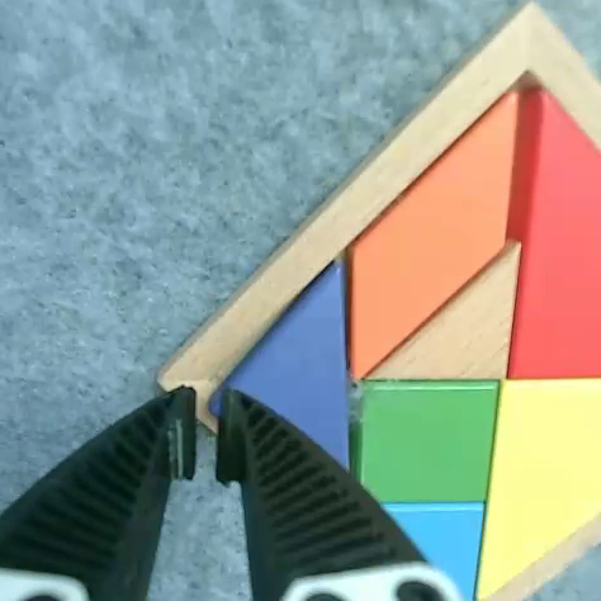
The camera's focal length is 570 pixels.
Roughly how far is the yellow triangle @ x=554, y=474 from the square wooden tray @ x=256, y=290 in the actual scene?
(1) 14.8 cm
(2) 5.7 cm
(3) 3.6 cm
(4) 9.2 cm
(4)
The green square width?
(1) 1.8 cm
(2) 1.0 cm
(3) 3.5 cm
(3)
